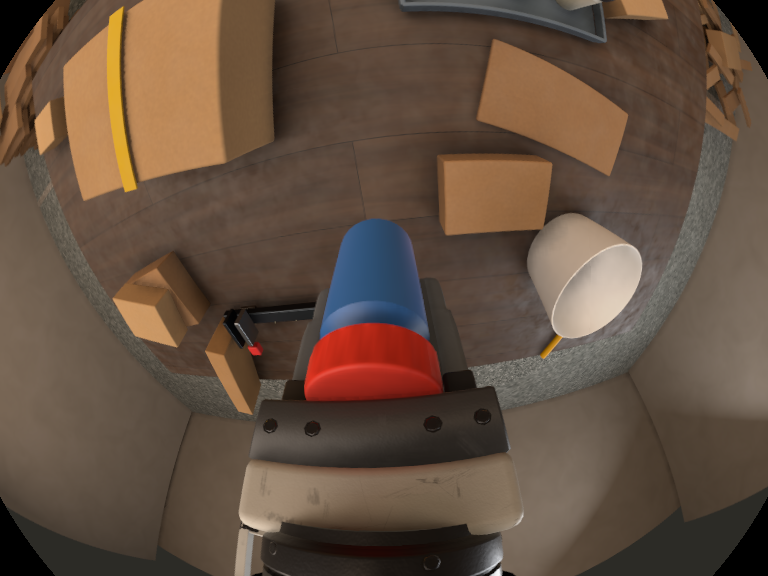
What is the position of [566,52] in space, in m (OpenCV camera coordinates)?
(0.249, -0.321, 0.191)

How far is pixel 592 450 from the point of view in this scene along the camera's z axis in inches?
75.01

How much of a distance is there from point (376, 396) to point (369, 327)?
19 millimetres

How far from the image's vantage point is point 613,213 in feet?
1.12

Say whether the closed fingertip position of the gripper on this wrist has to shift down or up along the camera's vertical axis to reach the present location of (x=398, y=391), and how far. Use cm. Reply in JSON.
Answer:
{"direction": "down", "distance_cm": 2.4}

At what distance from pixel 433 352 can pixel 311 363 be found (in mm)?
35

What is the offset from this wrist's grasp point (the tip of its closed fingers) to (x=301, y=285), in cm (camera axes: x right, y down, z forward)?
(-14.1, -0.8, 31.1)

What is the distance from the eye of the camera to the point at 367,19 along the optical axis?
193 millimetres

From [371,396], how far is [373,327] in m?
0.02

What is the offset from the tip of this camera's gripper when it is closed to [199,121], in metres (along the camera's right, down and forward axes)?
(-0.160, -0.150, 0.028)

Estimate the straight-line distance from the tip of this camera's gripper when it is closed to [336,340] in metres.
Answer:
0.06

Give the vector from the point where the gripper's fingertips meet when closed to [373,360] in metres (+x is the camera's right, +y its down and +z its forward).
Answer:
(0.000, 0.013, -0.071)

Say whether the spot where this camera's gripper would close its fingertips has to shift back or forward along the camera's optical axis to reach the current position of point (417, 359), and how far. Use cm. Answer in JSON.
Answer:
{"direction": "back", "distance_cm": 6.6}

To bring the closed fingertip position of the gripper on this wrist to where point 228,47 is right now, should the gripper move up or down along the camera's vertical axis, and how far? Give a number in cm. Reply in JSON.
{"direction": "up", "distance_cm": 21.3}

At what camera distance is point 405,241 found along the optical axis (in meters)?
0.12

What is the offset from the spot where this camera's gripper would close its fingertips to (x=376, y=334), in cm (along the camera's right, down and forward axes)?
(0.0, 0.8, -6.4)

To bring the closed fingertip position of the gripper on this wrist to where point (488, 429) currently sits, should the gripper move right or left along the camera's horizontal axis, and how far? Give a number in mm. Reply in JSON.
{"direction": "right", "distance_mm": 28}

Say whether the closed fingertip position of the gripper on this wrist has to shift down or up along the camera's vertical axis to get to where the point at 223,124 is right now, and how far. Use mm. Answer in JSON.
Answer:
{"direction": "up", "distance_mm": 145}

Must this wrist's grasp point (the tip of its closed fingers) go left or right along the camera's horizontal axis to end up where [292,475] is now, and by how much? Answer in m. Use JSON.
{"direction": "left", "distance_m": 0.020}

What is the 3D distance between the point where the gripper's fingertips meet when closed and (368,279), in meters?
0.04
